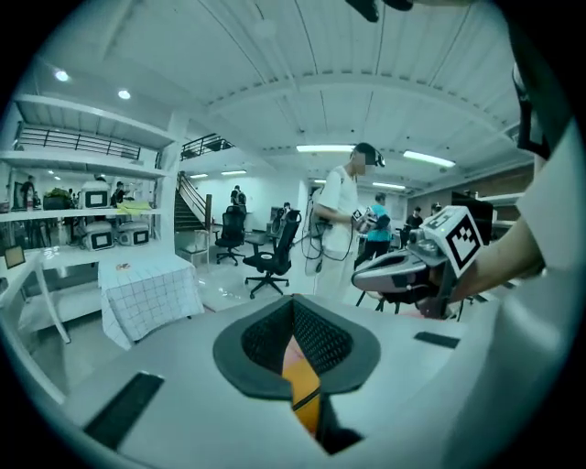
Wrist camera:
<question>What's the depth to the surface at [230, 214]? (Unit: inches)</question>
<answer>113.2in.</answer>
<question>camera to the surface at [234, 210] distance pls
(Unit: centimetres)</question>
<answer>291.0cm.</answer>
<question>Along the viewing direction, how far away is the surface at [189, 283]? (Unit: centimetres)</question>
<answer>82.9cm.</answer>
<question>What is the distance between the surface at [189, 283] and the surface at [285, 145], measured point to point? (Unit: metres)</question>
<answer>3.599m.</answer>
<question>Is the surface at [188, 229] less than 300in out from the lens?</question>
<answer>Yes.</answer>
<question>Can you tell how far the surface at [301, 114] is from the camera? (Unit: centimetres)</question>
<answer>203.3cm.</answer>
